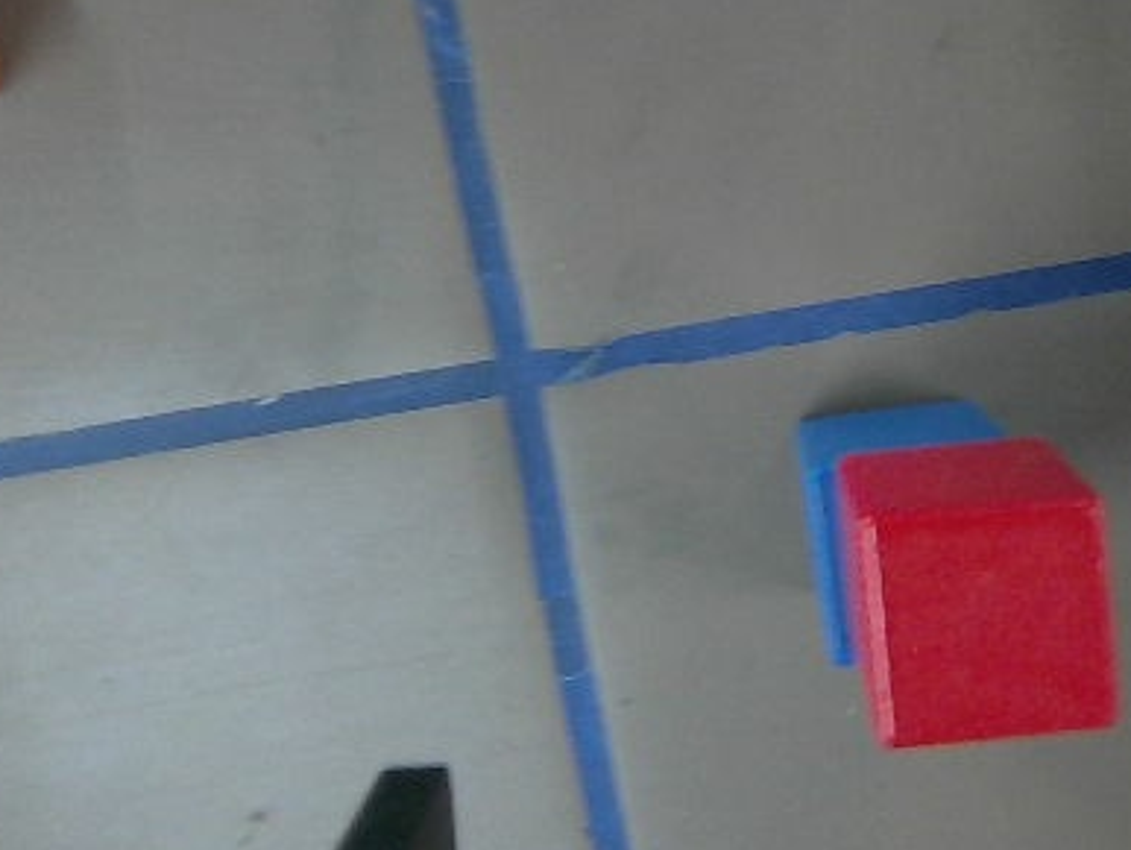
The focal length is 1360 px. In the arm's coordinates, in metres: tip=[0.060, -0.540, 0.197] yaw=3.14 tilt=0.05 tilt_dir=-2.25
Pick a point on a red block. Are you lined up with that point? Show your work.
Red block: at (971, 537)
Where the gripper would land: (784, 463)
Offset right in the image ~ 0.032 m
Offset up in the image ~ 0.004 m
Image right, in the arm's axes = (cos(yaw), sin(yaw)) = (cos(3.14), sin(3.14)) = (-1.000, 0.002)
Image up, in the arm's axes = (-sin(yaw), cos(yaw)) = (-0.002, -1.000)
Move = offset right * image right + offset up * image up = 0.032 * (-1.000, 0.002) + 0.004 * (-0.002, -1.000) = (-0.032, -0.004) m
Target = tip + move = (0.060, -0.540) + (-0.032, -0.004) = (0.028, -0.544) m
Distance to move = sqrt((-0.032)**2 + (-0.004)**2) = 0.032 m
Lined up (within 0.02 m)? 0.032 >= 0.02, so no
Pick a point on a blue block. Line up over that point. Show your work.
Blue block: at (918, 426)
Where the gripper would land: (784, 463)
Offset right in the image ~ 0.033 m
Offset up in the image ~ 0.013 m
Image right, in the arm's axes = (cos(yaw), sin(yaw)) = (cos(3.14), sin(3.14)) = (-1.000, 0.002)
Image up, in the arm's axes = (-sin(yaw), cos(yaw)) = (-0.002, -1.000)
Move = offset right * image right + offset up * image up = 0.033 * (-1.000, 0.002) + 0.013 * (-0.002, -1.000) = (-0.033, -0.013) m
Target = tip + move = (0.060, -0.540) + (-0.033, -0.013) = (0.027, -0.553) m
Distance to move = sqrt((-0.033)**2 + (-0.013)**2) = 0.035 m
Lined up before moving (within 0.02 m)? 0.035 >= 0.02, so no
